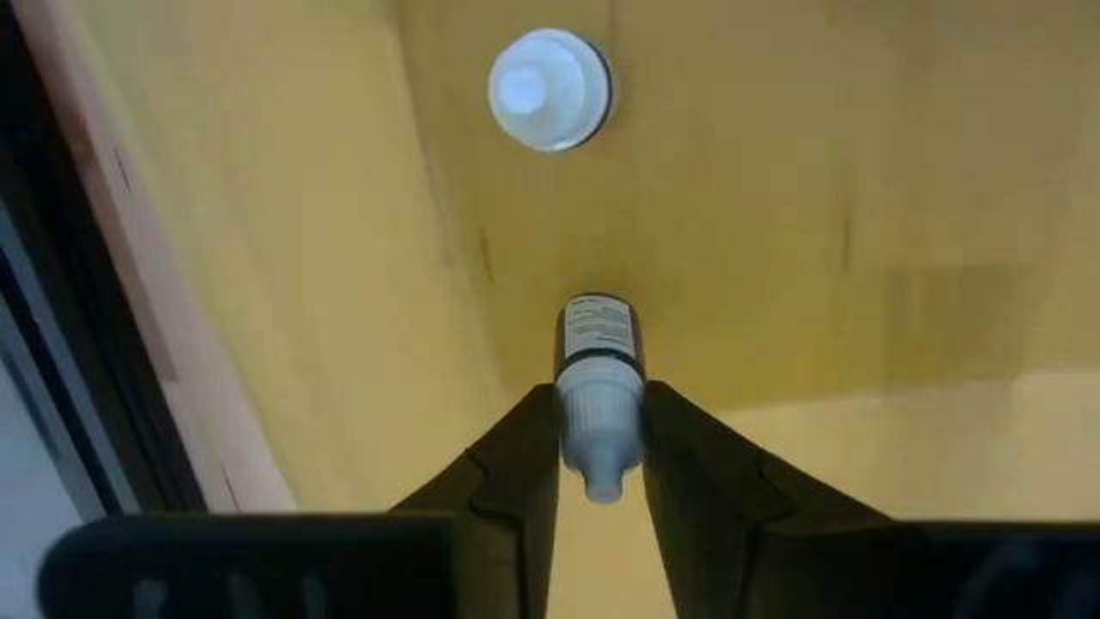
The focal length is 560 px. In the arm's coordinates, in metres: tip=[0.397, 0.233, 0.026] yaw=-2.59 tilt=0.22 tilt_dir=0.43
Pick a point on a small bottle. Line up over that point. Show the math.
Small bottle: at (598, 394)
Spot straight below the gripper: (605, 412)
Error right in the image: about -0.001 m
Error up in the image: about 0.009 m
Image right, in the arm's axes = (cos(yaw), sin(yaw)) = (cos(-2.59), sin(-2.59)) = (-0.852, -0.524)
Image up, in the arm's axes = (-sin(yaw), cos(yaw)) = (0.524, -0.852)
Move = error right * image right + error up * image up = -0.001 * (-0.852, -0.524) + 0.009 * (0.524, -0.852) = (0.006, -0.007) m
New position = tip + move = (0.397, 0.233) + (0.006, -0.007) = (0.403, 0.226) m
Distance to move = sqrt(0.006^2 + (-0.007)^2) = 0.009 m
Lined up before the move (within 0.02 m)? 0.009 < 0.02, so yes
